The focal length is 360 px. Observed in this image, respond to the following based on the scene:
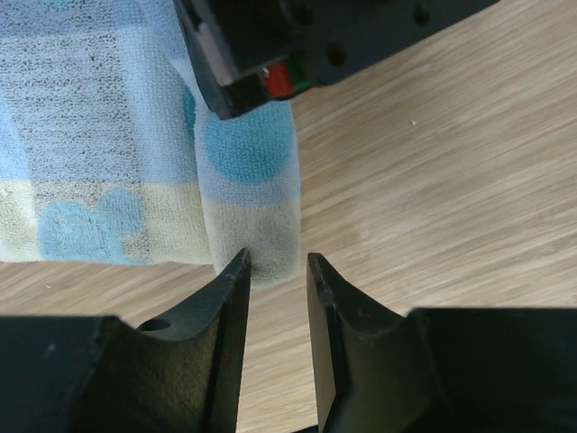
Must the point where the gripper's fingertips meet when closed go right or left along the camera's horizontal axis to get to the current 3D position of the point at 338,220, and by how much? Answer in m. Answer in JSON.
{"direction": "right", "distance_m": 0.027}

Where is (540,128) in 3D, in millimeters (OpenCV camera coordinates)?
(106, -38, 148)

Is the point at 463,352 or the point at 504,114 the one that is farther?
the point at 504,114

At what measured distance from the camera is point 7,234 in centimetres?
17.6

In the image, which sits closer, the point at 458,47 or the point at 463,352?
the point at 463,352

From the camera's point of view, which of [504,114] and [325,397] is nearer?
[325,397]

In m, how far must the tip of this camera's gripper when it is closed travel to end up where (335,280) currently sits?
0.043

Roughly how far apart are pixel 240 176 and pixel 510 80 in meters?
0.117

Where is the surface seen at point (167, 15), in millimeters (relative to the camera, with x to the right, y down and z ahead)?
(-46, -76, 132)

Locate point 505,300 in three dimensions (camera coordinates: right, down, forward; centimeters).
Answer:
(10.9, 4.2, 17.7)

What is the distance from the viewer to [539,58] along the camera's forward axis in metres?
0.139

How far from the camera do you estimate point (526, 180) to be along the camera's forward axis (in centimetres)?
15.6

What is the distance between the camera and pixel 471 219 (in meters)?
0.165

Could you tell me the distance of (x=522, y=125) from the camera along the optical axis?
14.8 cm

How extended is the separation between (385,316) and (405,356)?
4.1cm

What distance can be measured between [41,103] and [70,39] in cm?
3.1

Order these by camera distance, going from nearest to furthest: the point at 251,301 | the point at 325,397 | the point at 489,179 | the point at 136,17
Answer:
the point at 325,397 → the point at 136,17 → the point at 489,179 → the point at 251,301

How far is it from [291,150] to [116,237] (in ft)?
0.313

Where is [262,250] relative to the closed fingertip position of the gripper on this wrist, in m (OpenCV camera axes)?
(-0.009, -0.004, 0.010)

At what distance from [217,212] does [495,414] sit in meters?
0.133

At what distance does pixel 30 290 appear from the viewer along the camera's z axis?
21.1 centimetres

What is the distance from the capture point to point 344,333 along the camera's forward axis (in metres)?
0.066

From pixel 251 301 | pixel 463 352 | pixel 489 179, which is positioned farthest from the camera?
pixel 251 301

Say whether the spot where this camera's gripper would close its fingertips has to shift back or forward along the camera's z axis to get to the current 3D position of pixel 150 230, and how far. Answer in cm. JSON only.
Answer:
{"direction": "forward", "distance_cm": 1.9}

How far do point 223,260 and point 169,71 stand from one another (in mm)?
83

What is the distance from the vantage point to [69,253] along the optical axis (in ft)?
0.585

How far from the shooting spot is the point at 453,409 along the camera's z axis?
32 millimetres
